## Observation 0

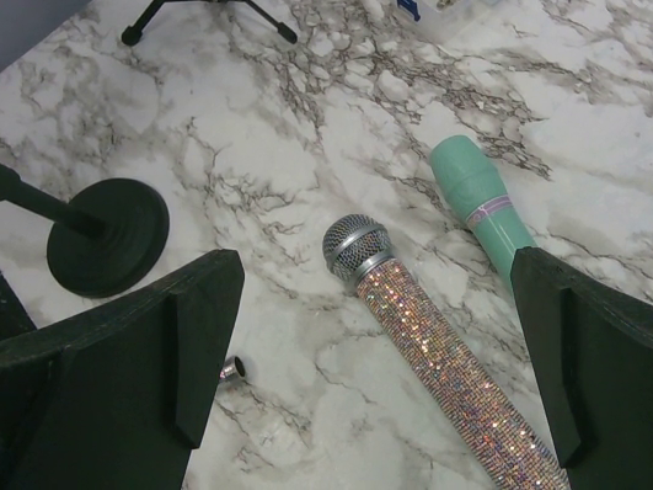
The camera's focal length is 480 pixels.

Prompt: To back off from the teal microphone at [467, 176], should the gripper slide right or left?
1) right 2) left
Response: 2

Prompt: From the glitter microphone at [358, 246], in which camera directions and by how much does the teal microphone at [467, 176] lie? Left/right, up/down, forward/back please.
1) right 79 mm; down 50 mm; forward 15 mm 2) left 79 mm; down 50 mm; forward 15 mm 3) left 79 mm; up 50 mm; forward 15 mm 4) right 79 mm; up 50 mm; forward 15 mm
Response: 4

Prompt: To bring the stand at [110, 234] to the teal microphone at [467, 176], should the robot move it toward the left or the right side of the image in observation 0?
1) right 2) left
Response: 1

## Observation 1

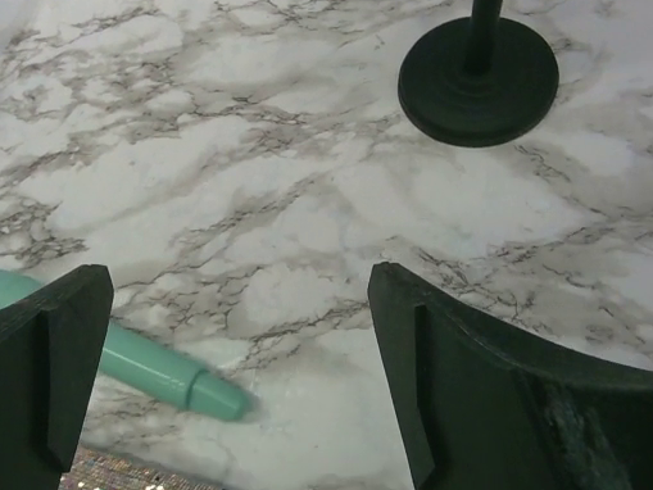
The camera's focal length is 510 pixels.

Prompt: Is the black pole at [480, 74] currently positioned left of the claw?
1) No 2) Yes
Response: 1

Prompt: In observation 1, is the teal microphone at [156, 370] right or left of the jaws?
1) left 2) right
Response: 1

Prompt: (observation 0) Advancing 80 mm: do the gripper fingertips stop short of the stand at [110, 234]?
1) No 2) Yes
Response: 2

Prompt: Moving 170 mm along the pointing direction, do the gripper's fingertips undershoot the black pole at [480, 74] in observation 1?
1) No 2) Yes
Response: 2

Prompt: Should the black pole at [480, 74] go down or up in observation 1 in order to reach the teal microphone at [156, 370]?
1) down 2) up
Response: 1

